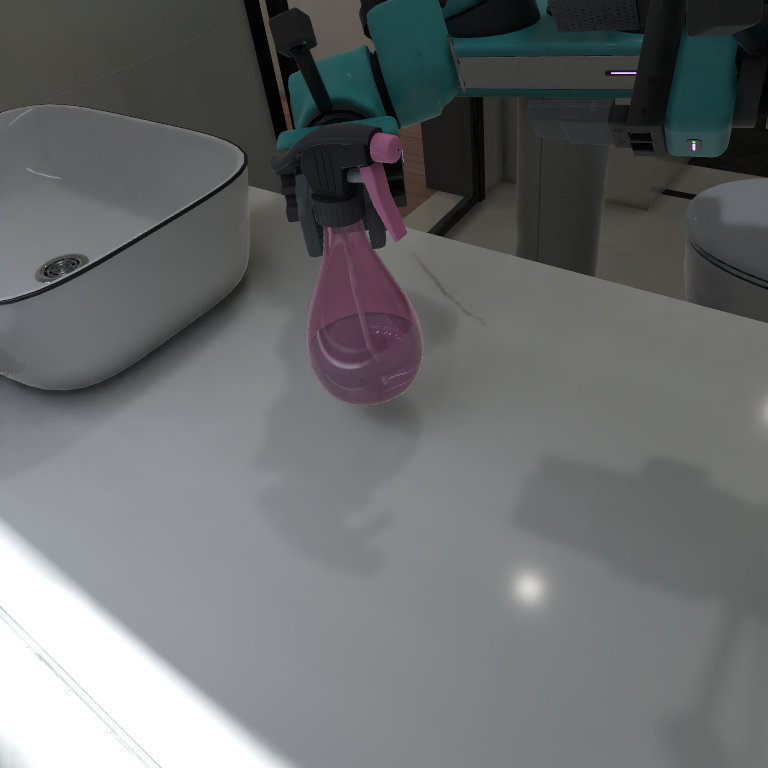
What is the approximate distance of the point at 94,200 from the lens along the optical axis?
90.8 cm

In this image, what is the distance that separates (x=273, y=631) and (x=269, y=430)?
0.618ft

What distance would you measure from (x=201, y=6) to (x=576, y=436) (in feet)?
3.82

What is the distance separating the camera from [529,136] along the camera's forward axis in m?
1.20

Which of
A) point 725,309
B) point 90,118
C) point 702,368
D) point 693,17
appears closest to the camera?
point 693,17

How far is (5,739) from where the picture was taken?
31 millimetres

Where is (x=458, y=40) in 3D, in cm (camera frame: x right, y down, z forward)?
(12.0, -55.4, 108.3)

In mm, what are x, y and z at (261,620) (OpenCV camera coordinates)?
(-82, 159, 451)

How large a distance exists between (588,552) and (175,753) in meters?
0.29

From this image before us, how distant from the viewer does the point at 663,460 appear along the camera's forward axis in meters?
0.51

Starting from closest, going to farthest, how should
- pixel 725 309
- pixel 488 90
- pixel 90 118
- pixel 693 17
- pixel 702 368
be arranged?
pixel 693 17 < pixel 702 368 < pixel 90 118 < pixel 488 90 < pixel 725 309

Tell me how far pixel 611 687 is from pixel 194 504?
327 millimetres

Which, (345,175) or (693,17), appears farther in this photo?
(345,175)

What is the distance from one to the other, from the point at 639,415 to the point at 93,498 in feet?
1.48

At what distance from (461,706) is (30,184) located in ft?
2.95

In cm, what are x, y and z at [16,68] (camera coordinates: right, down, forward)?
(-57.6, -49.5, 105.2)

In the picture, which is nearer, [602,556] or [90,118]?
[602,556]

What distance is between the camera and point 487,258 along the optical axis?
2.433 feet

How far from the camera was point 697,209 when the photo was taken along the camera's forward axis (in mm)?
1358

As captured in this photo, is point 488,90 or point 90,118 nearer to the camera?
point 90,118

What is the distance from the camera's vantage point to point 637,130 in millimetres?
389

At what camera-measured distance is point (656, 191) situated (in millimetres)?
2204

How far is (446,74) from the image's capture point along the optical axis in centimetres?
56.4
